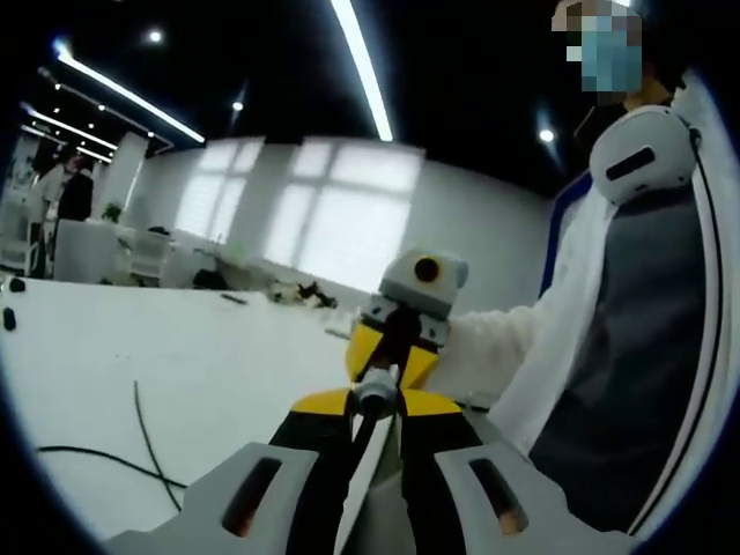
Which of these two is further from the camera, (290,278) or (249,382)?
(290,278)

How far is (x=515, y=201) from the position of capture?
235.1cm

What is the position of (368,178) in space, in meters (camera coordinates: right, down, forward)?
(-0.060, -1.167, 2.651)

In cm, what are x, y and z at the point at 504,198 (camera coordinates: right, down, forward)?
(148.0, -92.4, 237.5)

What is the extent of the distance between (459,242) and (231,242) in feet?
9.41

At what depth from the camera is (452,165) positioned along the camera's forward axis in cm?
249.4

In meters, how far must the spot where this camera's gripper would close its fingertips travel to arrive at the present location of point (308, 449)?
0.06

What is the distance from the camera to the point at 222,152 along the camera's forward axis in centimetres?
308.8

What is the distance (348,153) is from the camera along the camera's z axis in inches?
106.80

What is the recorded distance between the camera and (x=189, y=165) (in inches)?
126.52

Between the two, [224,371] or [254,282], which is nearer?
[224,371]

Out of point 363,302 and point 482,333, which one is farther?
point 363,302

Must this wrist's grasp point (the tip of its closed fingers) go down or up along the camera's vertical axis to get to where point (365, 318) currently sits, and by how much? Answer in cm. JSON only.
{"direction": "up", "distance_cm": 2.7}

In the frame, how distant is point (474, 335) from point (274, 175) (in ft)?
10.80

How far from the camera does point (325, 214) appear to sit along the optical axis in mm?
2707

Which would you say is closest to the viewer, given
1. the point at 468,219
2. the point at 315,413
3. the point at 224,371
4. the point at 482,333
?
the point at 315,413

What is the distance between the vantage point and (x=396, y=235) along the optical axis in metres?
2.56

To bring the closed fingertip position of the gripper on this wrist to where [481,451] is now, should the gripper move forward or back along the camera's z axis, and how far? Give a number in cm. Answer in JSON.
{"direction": "back", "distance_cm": 6.2}

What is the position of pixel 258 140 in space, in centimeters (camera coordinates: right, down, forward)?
(-173.7, -211.1, 297.2)

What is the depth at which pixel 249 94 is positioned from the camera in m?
2.27

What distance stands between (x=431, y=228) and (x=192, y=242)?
11.435 ft

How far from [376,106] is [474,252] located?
1743mm

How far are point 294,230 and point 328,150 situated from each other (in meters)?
1.11

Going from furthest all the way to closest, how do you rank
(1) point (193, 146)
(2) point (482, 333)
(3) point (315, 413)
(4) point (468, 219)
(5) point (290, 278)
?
(1) point (193, 146) → (5) point (290, 278) → (4) point (468, 219) → (2) point (482, 333) → (3) point (315, 413)

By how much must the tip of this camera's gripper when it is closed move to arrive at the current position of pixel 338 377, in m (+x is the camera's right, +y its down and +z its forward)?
(-0.123, 0.272, 0.666)

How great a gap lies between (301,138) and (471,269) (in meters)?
2.75

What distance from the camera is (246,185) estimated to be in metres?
2.93
